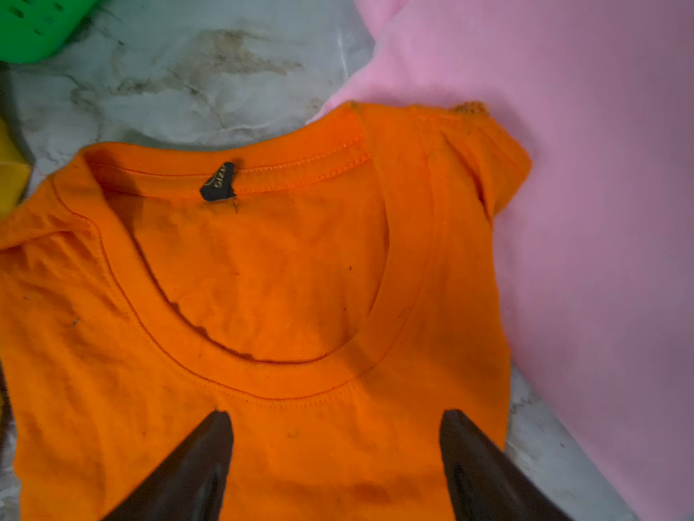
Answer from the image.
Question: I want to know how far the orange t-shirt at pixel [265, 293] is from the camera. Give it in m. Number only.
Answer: 0.139

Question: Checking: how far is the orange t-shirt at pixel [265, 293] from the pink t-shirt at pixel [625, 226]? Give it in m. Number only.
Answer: 0.168

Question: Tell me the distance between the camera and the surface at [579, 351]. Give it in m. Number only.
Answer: 0.143

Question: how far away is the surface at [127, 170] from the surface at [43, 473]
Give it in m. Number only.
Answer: 0.148

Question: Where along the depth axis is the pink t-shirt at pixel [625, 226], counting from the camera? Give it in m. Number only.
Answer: 0.137

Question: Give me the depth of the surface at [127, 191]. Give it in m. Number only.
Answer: 0.143

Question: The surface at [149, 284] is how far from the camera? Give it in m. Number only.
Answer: 0.140

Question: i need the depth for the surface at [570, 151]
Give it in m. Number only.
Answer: 0.131

